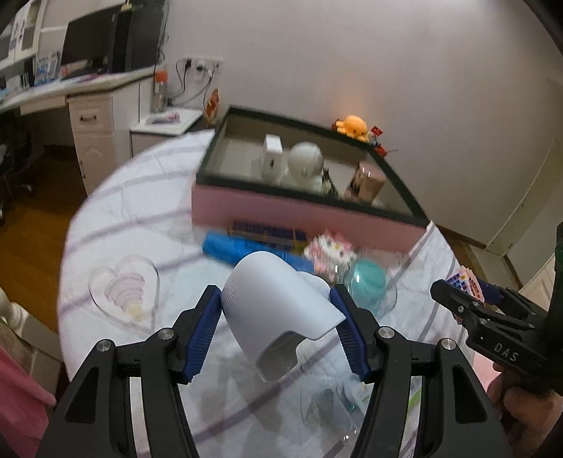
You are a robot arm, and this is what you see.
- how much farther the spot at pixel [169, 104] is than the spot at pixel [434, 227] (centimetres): 76.7
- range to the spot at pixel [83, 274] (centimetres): 13.3
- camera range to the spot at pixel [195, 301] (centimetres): 15.7
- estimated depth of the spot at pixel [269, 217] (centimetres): 21.8
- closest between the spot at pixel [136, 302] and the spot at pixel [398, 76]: spot at pixel [136, 302]
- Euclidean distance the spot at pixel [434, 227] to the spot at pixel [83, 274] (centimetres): 52.3
